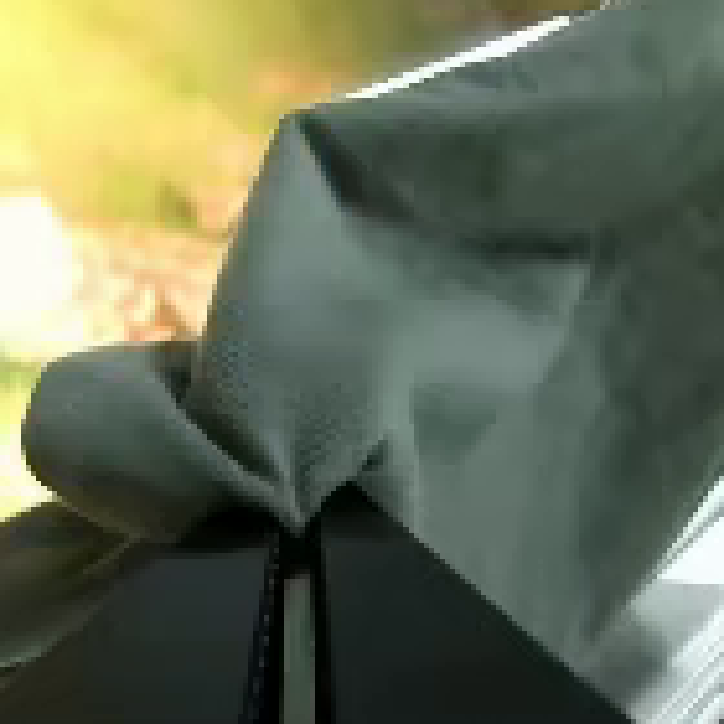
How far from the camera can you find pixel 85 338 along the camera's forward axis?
1.687ft

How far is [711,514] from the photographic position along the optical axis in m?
0.730

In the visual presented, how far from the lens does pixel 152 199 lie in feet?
1.808

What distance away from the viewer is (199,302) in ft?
1.816

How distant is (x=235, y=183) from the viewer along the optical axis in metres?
0.582

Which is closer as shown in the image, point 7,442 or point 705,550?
point 7,442

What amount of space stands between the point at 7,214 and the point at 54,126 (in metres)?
0.050

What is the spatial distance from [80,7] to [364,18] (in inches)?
6.69

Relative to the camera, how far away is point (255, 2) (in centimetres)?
61.8

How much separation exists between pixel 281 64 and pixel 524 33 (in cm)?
19.1

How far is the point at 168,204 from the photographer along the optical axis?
0.556 metres

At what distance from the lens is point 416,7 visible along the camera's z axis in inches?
27.08

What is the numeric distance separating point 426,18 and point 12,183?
28.1 centimetres

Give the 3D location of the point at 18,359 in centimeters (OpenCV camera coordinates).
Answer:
(-13.8, -0.1, 49.3)

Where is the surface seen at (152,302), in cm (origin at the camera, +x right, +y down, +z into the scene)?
(-9.1, -2.6, 53.8)

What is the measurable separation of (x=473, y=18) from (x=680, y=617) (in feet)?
1.161

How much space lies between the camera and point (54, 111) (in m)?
0.533

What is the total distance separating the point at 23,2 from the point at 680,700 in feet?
1.548

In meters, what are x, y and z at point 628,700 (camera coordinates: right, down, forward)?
(0.135, 0.172, 0.644)
